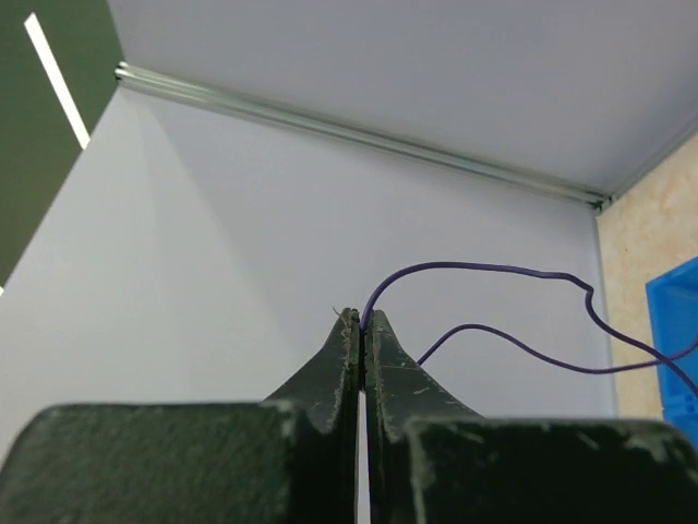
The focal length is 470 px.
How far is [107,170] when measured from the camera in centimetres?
78.9

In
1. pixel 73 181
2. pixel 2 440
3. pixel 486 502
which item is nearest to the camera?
pixel 486 502

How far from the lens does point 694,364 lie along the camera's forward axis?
51.1 centimetres

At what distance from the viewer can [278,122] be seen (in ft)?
2.899

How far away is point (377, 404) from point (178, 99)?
91.5cm

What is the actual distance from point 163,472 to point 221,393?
676 millimetres

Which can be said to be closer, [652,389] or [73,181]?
[652,389]

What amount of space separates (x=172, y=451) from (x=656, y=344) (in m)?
0.619

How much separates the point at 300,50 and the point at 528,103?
38.5cm

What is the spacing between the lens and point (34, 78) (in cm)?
212.3

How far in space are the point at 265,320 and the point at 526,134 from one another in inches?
21.93

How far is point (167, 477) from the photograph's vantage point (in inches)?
1.23

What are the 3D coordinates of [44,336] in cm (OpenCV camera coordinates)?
(-41.4, 10.1, 64.9)

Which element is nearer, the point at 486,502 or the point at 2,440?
the point at 486,502

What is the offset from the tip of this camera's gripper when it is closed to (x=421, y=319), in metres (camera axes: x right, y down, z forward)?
(0.114, 0.074, 0.618)

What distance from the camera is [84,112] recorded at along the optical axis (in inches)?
95.96

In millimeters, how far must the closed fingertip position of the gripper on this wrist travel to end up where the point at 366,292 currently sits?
623

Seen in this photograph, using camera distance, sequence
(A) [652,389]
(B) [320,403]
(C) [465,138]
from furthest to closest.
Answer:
(C) [465,138] → (A) [652,389] → (B) [320,403]

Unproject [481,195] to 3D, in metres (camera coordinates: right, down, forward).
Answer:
(0.257, -0.128, 0.902)

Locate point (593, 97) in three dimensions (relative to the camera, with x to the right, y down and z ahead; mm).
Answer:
(395, -265, 741)

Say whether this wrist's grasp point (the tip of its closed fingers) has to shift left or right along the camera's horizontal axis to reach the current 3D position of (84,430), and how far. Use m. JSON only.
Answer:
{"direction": "left", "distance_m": 0.024}

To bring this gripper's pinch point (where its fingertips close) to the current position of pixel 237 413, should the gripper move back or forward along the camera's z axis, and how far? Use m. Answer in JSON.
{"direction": "back", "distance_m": 0.114}

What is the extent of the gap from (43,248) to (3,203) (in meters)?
1.767

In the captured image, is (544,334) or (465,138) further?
(465,138)

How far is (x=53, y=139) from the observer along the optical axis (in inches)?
90.04

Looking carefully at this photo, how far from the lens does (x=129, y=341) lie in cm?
67.0

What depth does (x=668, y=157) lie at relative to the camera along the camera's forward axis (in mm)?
733
